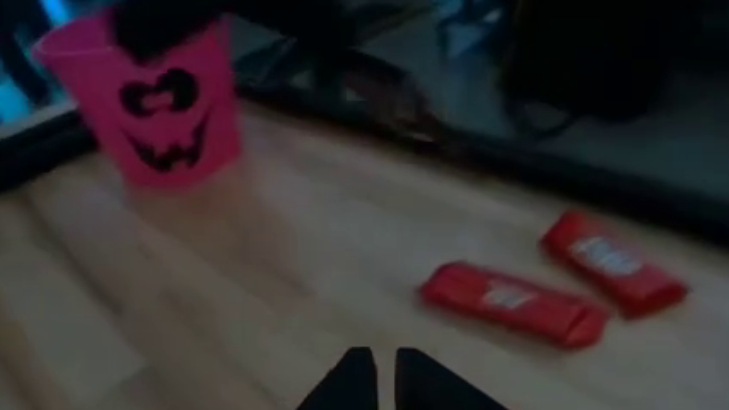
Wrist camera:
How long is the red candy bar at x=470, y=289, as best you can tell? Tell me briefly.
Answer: A ruler laid along the red candy bar at x=470, y=289 would read about 0.087 m.
